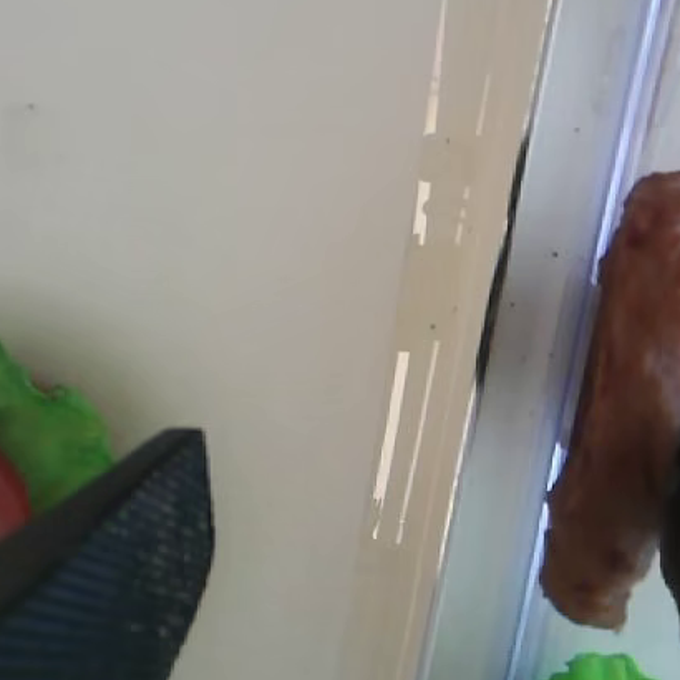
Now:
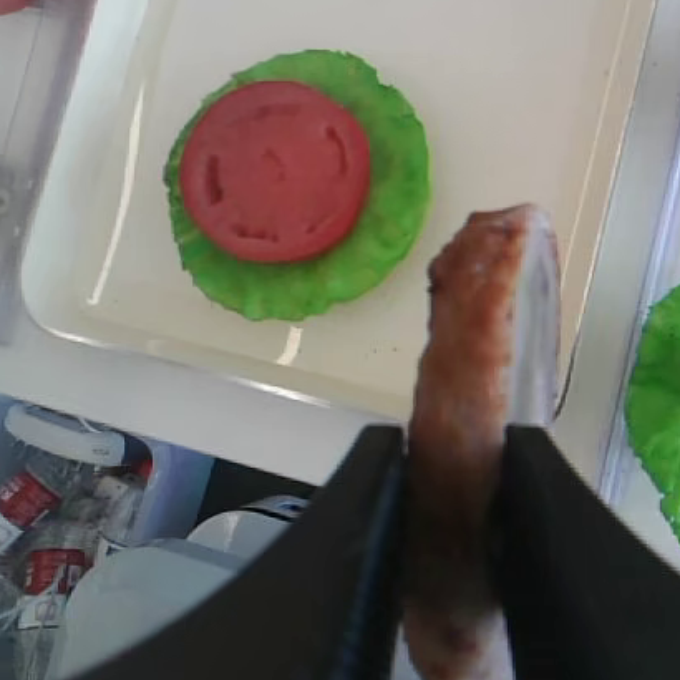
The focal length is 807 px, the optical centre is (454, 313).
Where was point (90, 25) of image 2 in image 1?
out of view
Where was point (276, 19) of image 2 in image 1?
out of view
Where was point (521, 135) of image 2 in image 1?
[303, 421]
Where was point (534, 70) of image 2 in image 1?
[316, 316]
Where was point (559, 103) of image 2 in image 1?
[360, 371]
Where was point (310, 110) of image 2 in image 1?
out of view
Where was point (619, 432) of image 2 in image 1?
out of view
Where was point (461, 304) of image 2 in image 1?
moved
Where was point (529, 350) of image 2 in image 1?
moved
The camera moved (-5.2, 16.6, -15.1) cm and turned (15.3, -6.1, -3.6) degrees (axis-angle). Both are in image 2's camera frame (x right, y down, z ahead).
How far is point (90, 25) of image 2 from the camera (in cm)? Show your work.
Match in image 1: out of view, so can't triangulate
Depth ≈ 37.6 cm
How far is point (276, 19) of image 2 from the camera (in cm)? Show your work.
Match in image 1: out of view, so can't triangulate
Depth ≈ 38.7 cm
